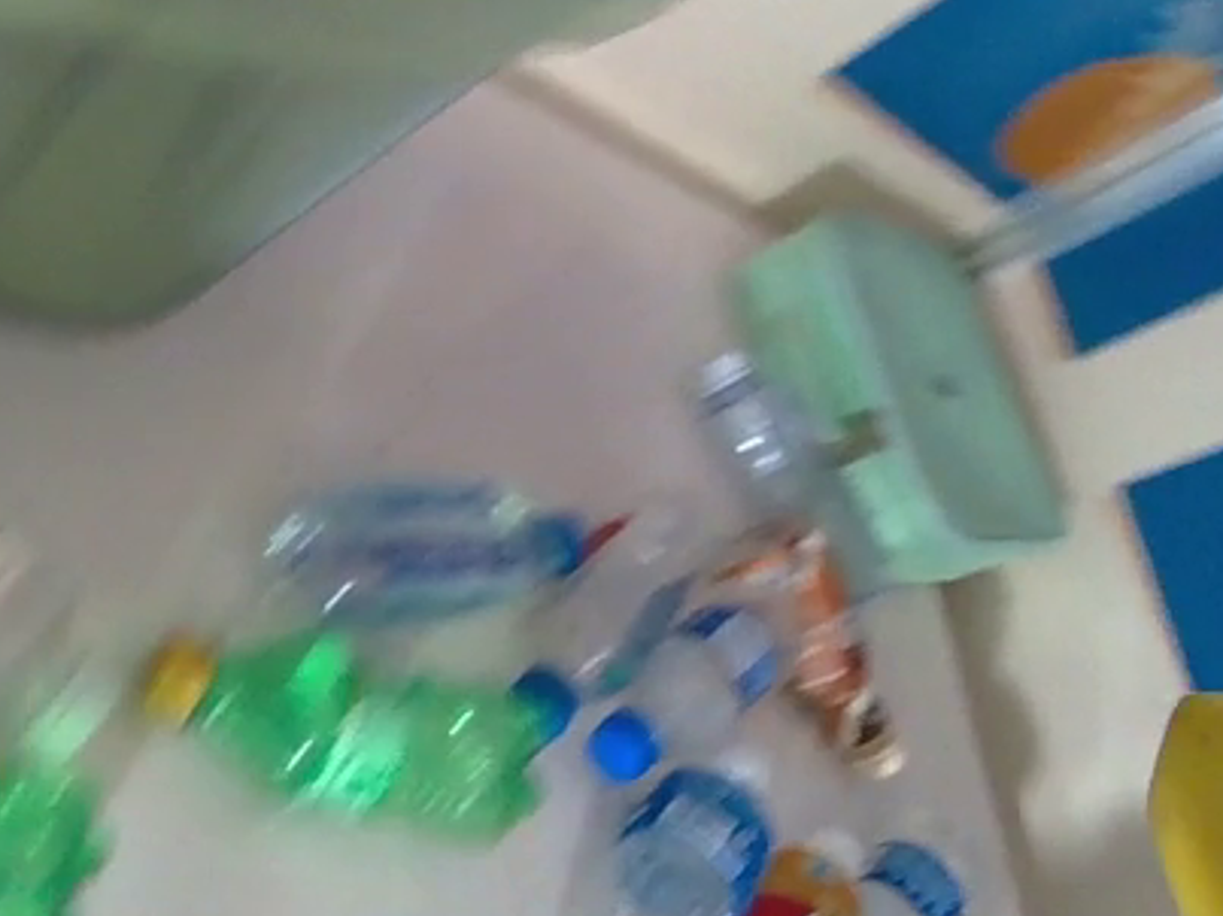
Q1. Assuming grippers parked at each side edge of the image and the closer one picks things up, will the right gripper pick up the green bottle near (423, 750)?
A. no
B. yes
A1. A

Q2. Measuring sideways from the green bottle near (423, 750), which edge of the frame, right or left, could a ruler reach only in the longest distance?
A. left
B. right
A2. B

